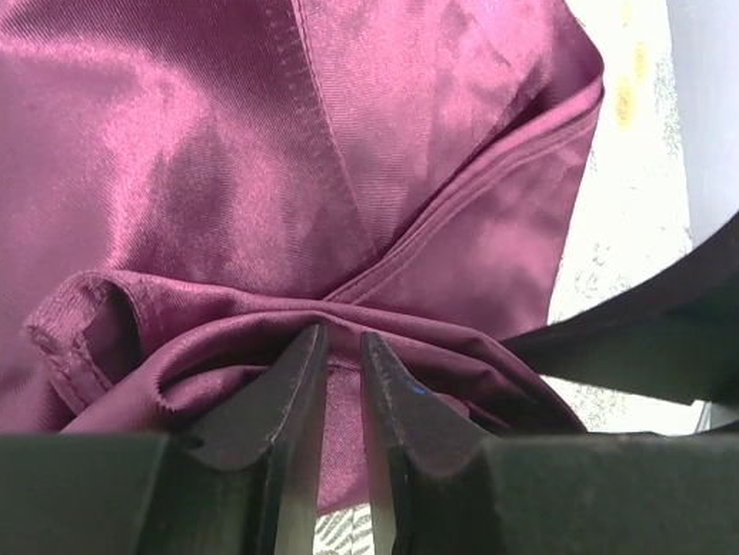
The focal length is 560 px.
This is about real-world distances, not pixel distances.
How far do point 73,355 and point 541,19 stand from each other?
228mm

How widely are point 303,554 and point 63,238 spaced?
0.242ft

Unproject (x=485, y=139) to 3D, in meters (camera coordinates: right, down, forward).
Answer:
(0.045, -0.053, 0.218)

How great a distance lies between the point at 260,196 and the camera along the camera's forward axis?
139 millimetres

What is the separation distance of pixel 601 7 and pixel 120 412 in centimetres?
32.2

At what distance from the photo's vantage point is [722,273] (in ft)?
0.48

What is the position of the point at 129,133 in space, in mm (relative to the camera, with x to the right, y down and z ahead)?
(-49, -30, 113)

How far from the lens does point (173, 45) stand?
0.387 ft

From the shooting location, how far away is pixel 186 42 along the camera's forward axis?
120mm

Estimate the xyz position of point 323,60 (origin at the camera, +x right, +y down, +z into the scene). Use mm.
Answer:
(-13, -59, 152)

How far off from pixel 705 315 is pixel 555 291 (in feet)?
0.41

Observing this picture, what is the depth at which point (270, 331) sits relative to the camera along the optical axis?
5.49 inches

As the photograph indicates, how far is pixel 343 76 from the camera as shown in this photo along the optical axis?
159 mm

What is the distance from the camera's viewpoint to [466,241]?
21.1 cm

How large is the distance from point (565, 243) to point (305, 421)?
206 millimetres

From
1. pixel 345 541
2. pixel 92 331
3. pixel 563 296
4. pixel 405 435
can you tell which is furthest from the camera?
pixel 563 296

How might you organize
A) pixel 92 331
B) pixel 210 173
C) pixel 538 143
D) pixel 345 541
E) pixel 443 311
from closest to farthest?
pixel 92 331
pixel 210 173
pixel 345 541
pixel 443 311
pixel 538 143

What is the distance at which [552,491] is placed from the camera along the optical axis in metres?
0.03

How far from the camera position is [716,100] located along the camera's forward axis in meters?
0.45

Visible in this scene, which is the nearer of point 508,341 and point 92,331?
point 92,331

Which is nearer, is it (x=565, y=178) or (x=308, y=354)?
(x=308, y=354)

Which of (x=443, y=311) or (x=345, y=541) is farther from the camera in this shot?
(x=443, y=311)

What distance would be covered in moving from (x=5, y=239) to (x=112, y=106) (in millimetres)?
33
